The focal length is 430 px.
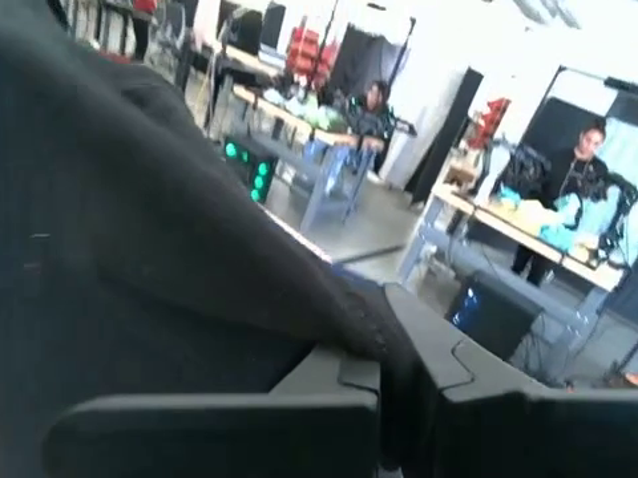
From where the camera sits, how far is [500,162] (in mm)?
3277

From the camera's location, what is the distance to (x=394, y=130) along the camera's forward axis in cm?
407.4

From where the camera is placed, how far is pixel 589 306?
8.914 ft

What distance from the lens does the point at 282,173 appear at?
3.961m

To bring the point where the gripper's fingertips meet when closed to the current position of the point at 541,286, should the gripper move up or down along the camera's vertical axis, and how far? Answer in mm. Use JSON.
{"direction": "down", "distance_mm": 287}

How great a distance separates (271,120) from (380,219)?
56.06 inches

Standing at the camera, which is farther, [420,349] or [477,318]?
[477,318]

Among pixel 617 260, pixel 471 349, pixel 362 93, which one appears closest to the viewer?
pixel 471 349

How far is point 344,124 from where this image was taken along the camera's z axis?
361.3 centimetres

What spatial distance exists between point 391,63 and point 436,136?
110.1cm

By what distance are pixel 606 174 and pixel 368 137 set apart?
1.848 m

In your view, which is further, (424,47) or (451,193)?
(424,47)

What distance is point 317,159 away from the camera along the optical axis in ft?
11.842

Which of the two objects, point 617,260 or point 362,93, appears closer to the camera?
point 617,260

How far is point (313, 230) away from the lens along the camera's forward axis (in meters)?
3.572

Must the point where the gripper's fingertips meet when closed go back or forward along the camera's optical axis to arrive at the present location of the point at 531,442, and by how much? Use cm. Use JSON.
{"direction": "back", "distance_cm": 7.1}

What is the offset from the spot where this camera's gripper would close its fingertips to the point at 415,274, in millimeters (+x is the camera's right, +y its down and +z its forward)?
(744, 257, 3248)

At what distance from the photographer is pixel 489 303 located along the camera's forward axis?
9.129 ft

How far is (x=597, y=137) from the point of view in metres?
3.108

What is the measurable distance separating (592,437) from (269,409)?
2.6 centimetres

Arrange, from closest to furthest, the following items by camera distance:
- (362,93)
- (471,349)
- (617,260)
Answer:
1. (471,349)
2. (617,260)
3. (362,93)

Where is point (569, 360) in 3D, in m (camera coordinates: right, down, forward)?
(1.725, 0.836, 2.890)

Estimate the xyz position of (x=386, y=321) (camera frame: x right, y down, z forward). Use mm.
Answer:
(13, 16, 83)

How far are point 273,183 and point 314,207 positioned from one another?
0.620 m

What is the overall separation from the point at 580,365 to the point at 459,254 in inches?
45.18

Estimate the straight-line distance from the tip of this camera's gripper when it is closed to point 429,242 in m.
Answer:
3.201

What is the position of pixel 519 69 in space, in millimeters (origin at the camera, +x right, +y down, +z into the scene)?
(2020, -1709, 4254)
